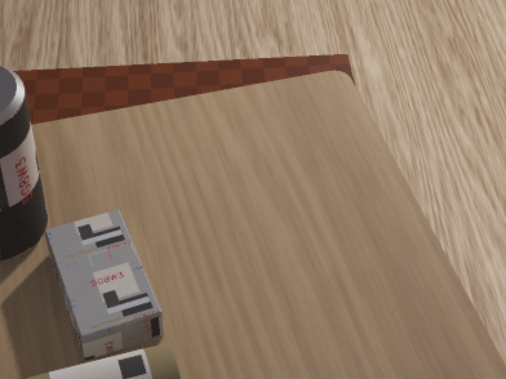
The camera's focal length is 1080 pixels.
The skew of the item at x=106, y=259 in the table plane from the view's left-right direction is 68°.
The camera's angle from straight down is 44°.
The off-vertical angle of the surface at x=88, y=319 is 90°.
